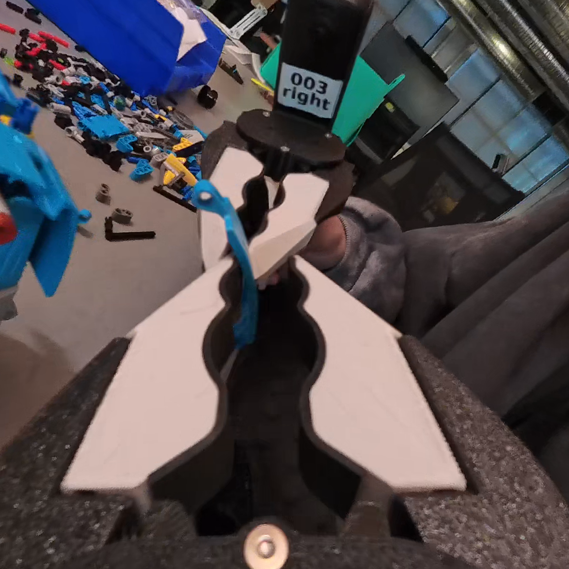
hey which is further back, point (34, 410) or point (217, 422)
Answer: point (34, 410)
hey which is further back, point (78, 384) or point (124, 526)
Answer: point (78, 384)
hey which is further back, point (297, 70) or point (42, 254)
Answer: point (297, 70)
need distance point (78, 384) to point (124, 526)
Answer: roughly 3.3 centimeters
Checking: how far is point (366, 423) from my camera right now?
Answer: roughly 7.3 centimeters
